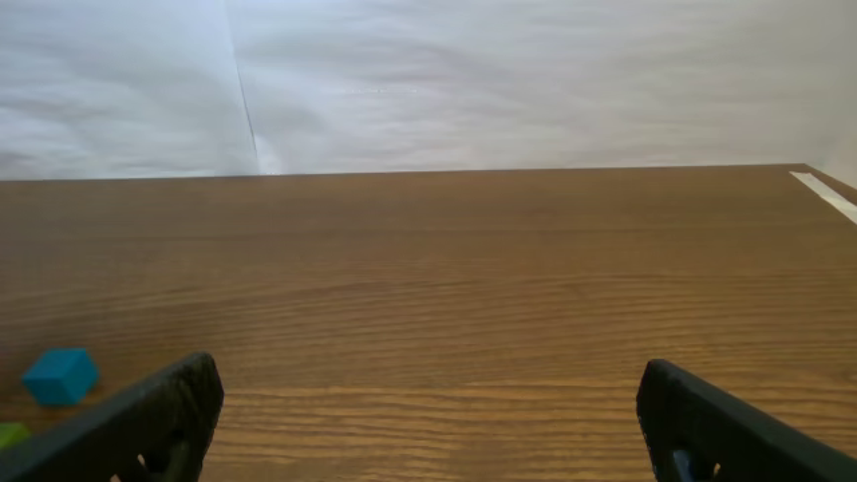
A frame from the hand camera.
- Is the blue cube positioned less than 14 cm from the arm's fingertips?
= no
